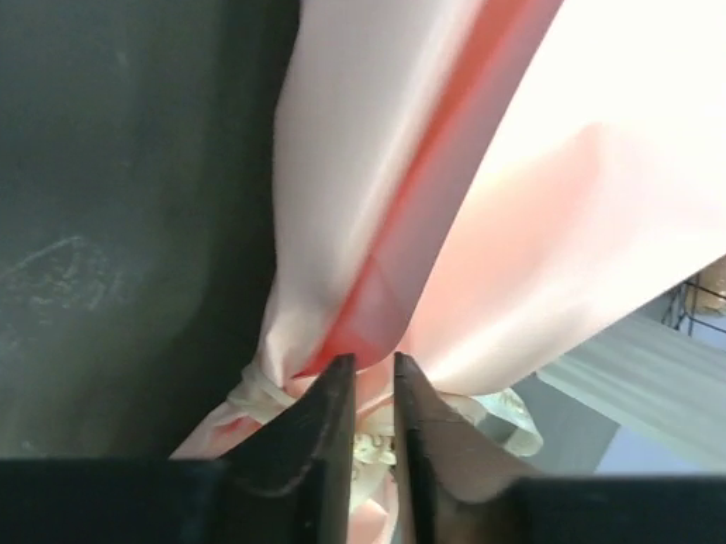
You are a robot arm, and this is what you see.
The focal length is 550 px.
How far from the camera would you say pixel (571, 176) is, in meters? Approximately 0.175 m.
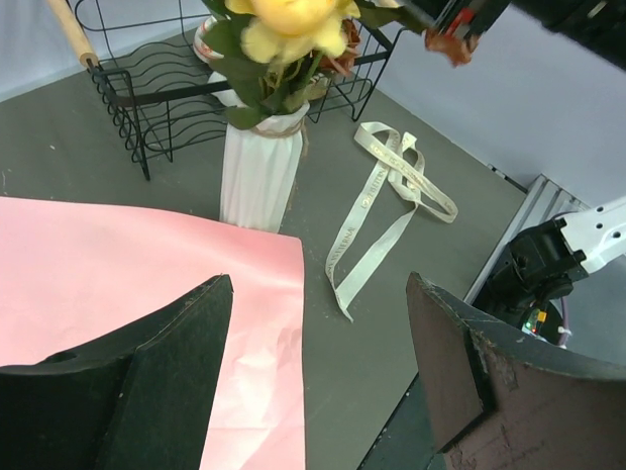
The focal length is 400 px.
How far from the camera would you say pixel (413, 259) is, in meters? Approximately 0.598 m.
